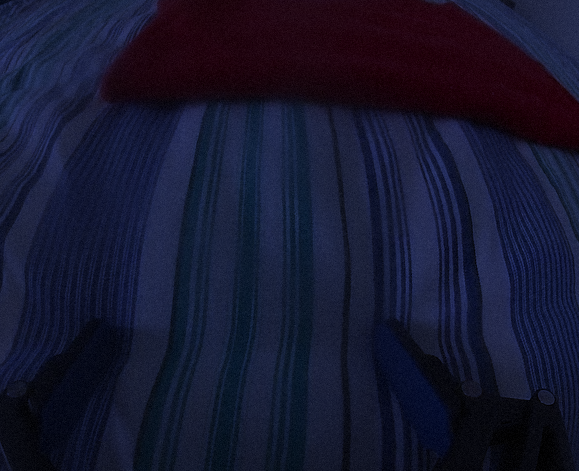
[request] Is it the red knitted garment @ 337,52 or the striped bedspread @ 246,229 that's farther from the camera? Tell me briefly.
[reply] I think the red knitted garment.
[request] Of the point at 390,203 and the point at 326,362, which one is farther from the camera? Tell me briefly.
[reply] I'd go with the point at 390,203.
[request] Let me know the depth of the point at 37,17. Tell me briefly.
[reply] 32.5 centimetres, roughly.
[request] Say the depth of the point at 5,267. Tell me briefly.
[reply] Depth: 8.5 centimetres.
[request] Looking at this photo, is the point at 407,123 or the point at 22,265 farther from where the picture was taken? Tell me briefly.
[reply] My answer is the point at 407,123.
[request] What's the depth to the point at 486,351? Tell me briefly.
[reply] Close to 9.1 centimetres.
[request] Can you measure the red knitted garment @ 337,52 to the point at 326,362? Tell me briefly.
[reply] Somewhere around 15.5 centimetres.
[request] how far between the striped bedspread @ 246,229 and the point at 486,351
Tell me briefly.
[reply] It's about 9.9 centimetres.
